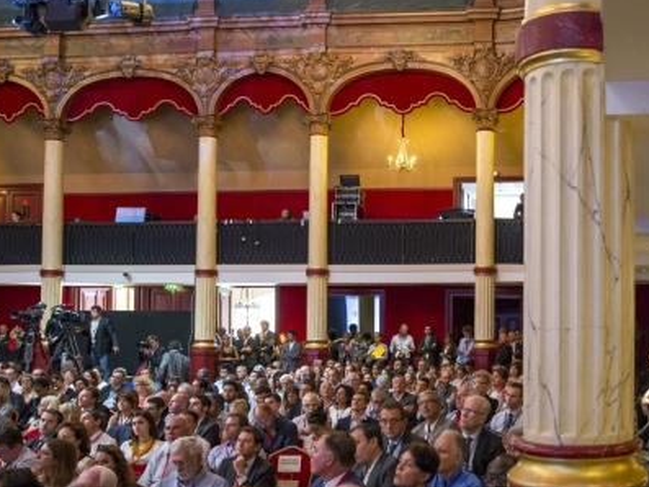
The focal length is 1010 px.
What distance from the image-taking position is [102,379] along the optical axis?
1393 centimetres

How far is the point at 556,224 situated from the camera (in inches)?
165

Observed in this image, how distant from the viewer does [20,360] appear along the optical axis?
1725 cm

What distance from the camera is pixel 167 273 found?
61.1 ft

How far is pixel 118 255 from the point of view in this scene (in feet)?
61.6

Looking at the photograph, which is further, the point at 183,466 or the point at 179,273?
the point at 179,273

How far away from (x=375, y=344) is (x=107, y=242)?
525 centimetres

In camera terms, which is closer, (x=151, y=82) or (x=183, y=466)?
(x=183, y=466)

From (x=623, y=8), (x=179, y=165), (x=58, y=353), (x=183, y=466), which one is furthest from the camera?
(x=179, y=165)

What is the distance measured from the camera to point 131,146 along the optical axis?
2174cm

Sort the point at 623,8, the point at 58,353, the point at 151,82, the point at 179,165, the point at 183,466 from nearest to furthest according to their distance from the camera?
the point at 623,8 < the point at 183,466 < the point at 58,353 < the point at 151,82 < the point at 179,165

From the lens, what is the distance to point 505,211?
20.9m

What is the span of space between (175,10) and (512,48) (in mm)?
5980

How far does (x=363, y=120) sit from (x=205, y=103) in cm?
389

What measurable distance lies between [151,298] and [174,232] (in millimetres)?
4206

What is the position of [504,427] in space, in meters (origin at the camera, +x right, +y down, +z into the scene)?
(1.44, 1.47, 8.09)

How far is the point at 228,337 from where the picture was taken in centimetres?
1858

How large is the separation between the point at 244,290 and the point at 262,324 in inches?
84.1

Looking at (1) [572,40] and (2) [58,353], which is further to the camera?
(2) [58,353]

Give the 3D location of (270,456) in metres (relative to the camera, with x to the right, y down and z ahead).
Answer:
(-0.35, 1.38, 6.61)

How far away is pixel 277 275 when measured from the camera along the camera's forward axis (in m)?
18.1

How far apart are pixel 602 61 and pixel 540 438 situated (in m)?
1.61

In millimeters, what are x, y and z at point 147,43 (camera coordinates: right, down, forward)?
(-3158, -3586, 18132)
